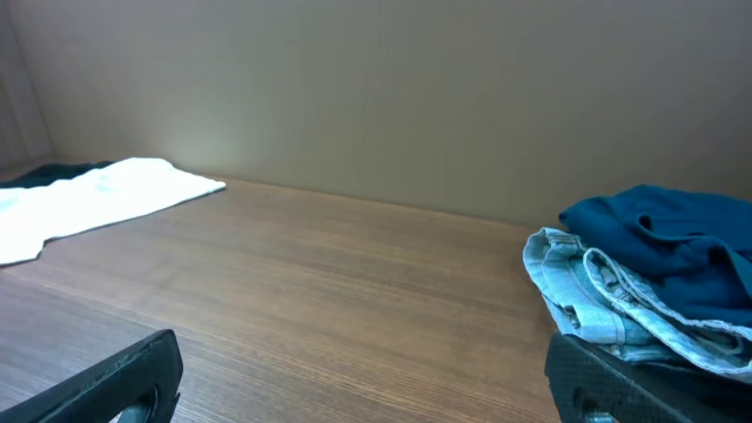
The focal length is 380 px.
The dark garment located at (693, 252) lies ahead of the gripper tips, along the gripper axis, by 19.8 cm.
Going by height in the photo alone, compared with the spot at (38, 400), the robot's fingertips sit higher.
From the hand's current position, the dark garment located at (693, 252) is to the right.
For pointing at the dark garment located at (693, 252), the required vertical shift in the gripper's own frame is down.
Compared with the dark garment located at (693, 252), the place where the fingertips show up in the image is lower.
